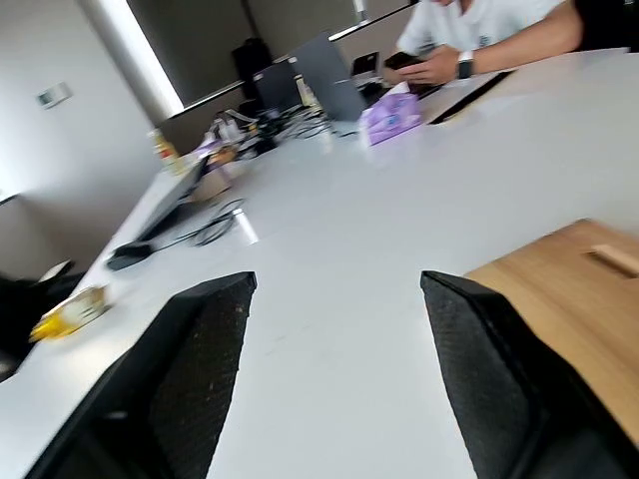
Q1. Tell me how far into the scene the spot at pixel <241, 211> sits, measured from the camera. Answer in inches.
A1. 26.0 in

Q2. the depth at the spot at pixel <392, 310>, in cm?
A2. 27.8 cm

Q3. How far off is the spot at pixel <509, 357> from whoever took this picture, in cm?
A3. 5.7 cm

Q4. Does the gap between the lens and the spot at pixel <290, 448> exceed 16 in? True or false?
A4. False

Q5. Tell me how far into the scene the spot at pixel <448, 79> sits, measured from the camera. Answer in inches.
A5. 29.7 in

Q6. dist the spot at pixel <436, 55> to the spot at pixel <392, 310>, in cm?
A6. 74.4 cm

